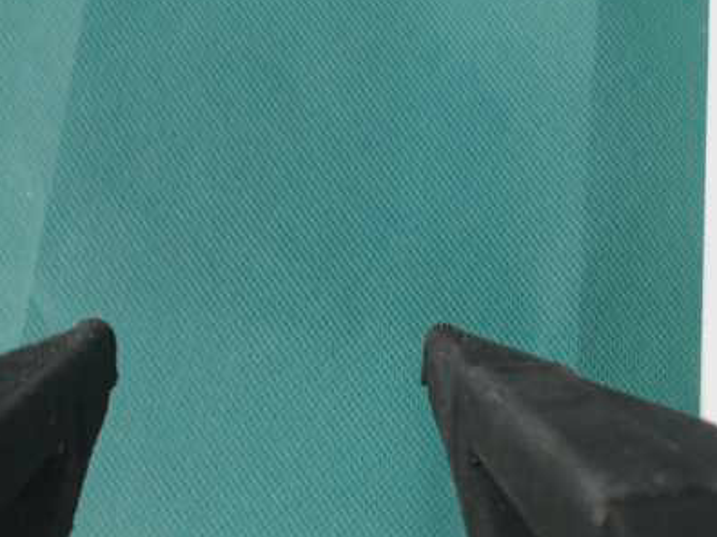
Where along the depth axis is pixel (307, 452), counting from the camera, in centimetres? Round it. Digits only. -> 25
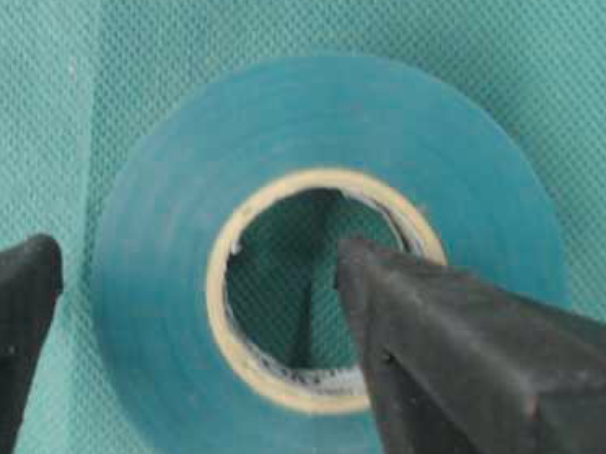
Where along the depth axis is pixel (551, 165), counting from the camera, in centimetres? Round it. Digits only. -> 18
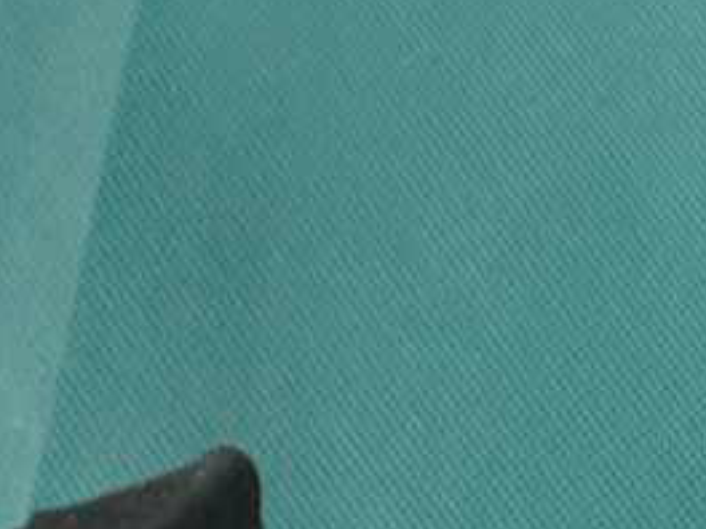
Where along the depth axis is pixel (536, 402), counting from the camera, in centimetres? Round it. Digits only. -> 26
